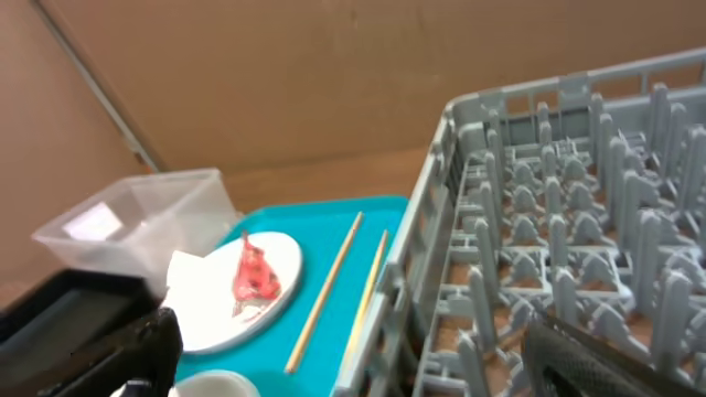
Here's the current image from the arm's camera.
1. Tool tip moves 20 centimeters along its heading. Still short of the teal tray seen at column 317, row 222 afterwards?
yes
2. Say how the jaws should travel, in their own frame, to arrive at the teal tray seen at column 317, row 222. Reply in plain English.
Move 5.2 centimeters to the left, 18.4 centimeters down and 39.8 centimeters forward.
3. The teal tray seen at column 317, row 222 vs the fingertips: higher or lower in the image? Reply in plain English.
In the image, the teal tray seen at column 317, row 222 appears higher than the fingertips.
